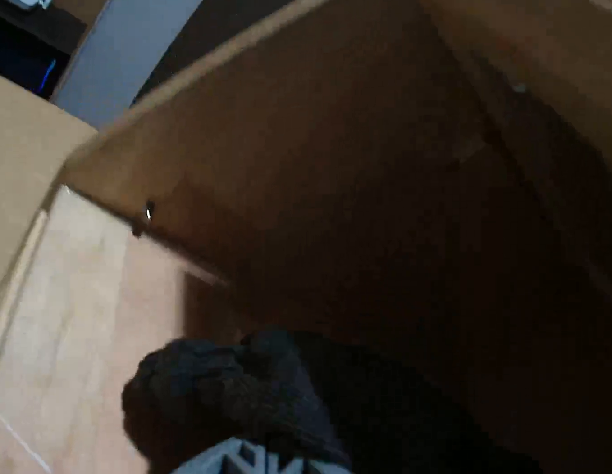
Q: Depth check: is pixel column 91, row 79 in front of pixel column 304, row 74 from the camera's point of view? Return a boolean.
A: False
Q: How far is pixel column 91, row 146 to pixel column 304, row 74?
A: About 9.4 cm
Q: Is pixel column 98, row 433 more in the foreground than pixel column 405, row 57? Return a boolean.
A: True
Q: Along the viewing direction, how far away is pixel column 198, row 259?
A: About 22.5 cm
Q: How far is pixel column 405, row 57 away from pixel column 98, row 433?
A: About 17.9 cm
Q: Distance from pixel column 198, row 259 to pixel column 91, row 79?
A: About 139.0 cm
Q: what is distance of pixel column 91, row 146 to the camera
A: About 18.5 cm
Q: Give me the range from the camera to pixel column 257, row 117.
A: About 18.7 cm
